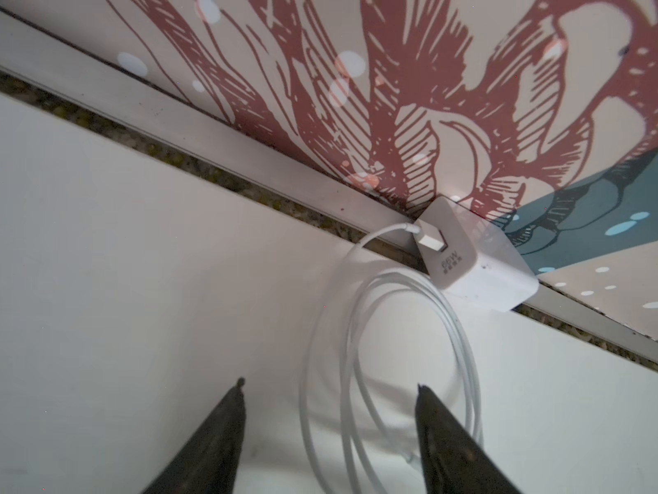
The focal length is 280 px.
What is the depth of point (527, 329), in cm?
18.0
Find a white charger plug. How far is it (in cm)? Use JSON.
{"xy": [478, 268], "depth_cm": 13.3}
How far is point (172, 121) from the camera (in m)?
0.127
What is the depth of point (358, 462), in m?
0.113
